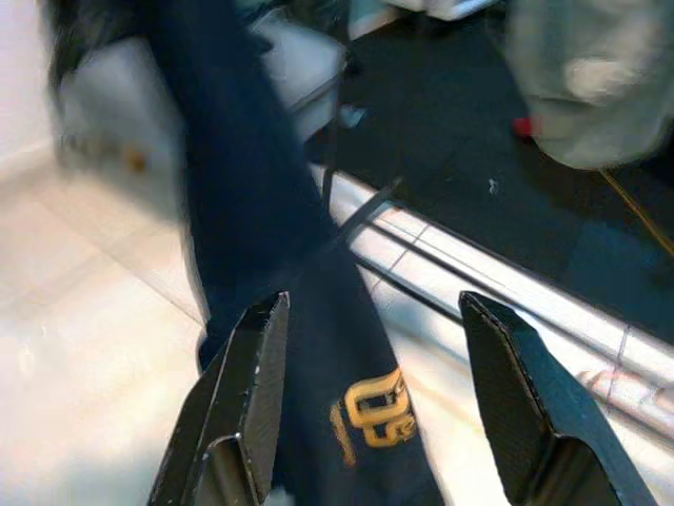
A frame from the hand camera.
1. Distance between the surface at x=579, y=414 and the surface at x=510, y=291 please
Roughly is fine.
98 centimetres
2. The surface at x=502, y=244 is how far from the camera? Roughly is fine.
107 centimetres
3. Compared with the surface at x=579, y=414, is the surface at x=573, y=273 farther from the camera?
yes
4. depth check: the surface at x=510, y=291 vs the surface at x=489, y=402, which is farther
the surface at x=510, y=291
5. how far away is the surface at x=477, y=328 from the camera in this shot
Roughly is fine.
10 centimetres
